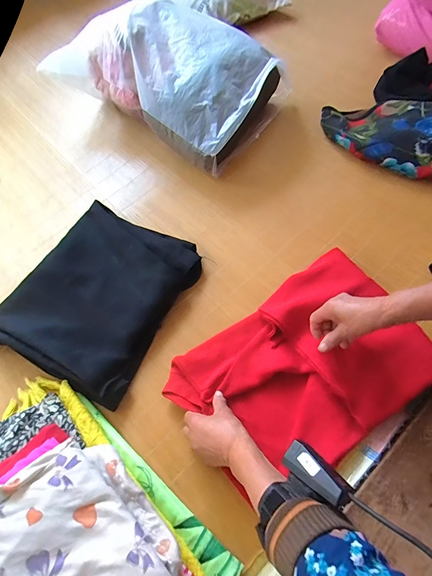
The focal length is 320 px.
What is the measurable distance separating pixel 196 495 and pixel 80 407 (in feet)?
0.73

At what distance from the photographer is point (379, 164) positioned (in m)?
0.70

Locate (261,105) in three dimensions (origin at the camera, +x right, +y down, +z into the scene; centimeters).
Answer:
(10.7, -43.3, 75.7)

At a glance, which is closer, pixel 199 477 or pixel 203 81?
pixel 199 477

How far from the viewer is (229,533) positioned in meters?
0.45

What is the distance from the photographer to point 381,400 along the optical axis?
48.4 centimetres

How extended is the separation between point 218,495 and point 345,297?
13.26 inches

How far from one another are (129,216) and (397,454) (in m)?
0.66

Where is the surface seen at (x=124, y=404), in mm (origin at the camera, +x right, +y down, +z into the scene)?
(-152, 193, 545)

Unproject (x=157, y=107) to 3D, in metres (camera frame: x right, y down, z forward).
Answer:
(-0.125, -0.388, 0.686)

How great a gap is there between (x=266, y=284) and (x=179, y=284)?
0.17 meters

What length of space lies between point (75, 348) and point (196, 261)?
0.877 feet

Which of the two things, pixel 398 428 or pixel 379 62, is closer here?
pixel 398 428

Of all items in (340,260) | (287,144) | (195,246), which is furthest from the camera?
(287,144)

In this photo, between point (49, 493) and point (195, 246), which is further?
point (195, 246)

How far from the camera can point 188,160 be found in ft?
2.46

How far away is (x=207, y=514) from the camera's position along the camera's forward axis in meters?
0.46

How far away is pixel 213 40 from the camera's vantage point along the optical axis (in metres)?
0.71

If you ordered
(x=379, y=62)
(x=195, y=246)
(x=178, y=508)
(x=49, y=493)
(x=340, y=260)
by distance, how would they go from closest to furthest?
(x=49, y=493) → (x=178, y=508) → (x=340, y=260) → (x=195, y=246) → (x=379, y=62)

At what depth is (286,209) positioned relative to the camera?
702 millimetres

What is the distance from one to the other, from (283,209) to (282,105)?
32.4 centimetres

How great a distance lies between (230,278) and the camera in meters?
0.64

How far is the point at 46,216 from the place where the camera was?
0.74 meters
